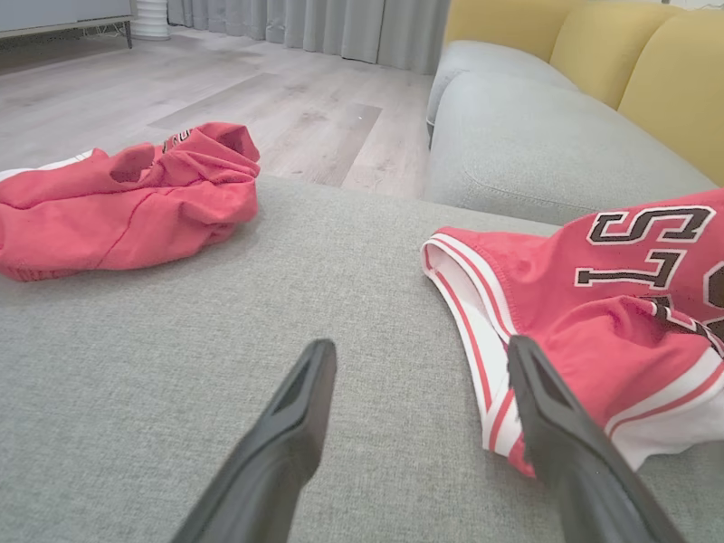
1. Need depth of the spot at column 594, row 199 from the camera. In millimeters, please.
646 mm.
2. Depth-wise, the spot at column 73, row 433 or the spot at column 588, row 459: which comes first?
The spot at column 588, row 459.
3. Say the depth of the spot at column 702, row 455. In millimeters, please.
206 mm.
4. Would you say the spot at column 316, row 6 sits under 2700 mm away from the camera?
Nope.
5. What's the depth of the spot at column 354, row 23 in this frame? In millimeters, please.
3517 mm.
6. Range to the spot at column 585, row 253? In millimeters, please.
269 mm.
